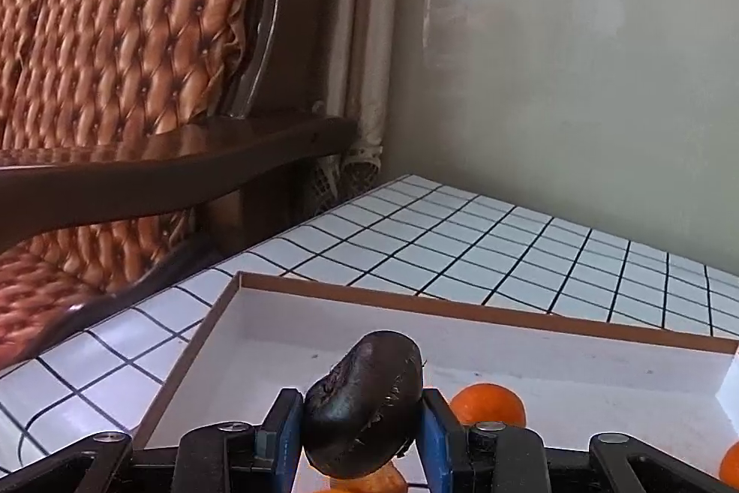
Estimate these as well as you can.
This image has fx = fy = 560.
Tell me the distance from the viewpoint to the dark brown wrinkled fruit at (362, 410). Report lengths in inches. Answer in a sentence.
Seen from the camera, the dark brown wrinkled fruit at (362, 410) lies at a depth of 5.2 inches.

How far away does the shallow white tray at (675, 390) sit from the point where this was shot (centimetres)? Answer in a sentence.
The estimated depth of the shallow white tray at (675, 390) from the camera is 31.9 centimetres.

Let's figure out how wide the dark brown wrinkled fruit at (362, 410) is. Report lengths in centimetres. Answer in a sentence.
Width-wise, the dark brown wrinkled fruit at (362, 410) comes in at 2.7 centimetres.

